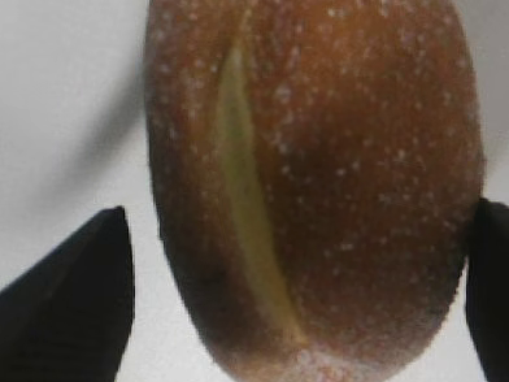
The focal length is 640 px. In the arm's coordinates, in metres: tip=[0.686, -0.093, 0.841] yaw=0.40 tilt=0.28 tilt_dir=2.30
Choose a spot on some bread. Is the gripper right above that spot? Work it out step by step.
Bread: pixel (314, 121)
Where the gripper would land: (298, 250)
Error right in the image ≈ 0.003 m
Error up in the image ≈ 0.028 m
Image right, in the arm's axes = (cos(yaw), sin(yaw)) = (cos(0.40), sin(0.40)) = (0.921, 0.389)
Image up, in the arm's axes = (-sin(yaw), cos(yaw)) = (-0.389, 0.921)
Move = error right × image right + error up × image up = 0.003 × (0.921, 0.389) + 0.028 × (-0.389, 0.921) = (-0.008, 0.027) m
New position = tip + move = (0.686, -0.093) + (-0.008, 0.027) = (0.678, -0.066) m
Distance to move = √((-0.008)² + 0.027²) = 0.028 m
Lined up (within 0.02 m)? 0.028 ≥ 0.02, so no
